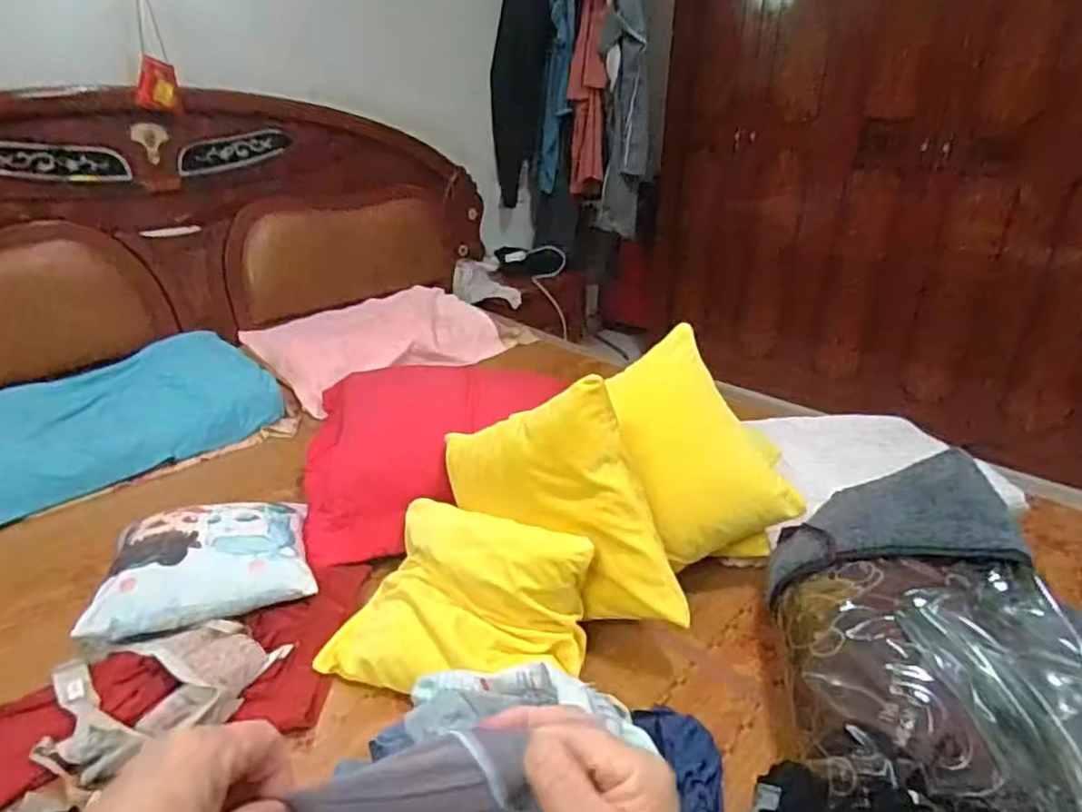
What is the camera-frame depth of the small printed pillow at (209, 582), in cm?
103.9
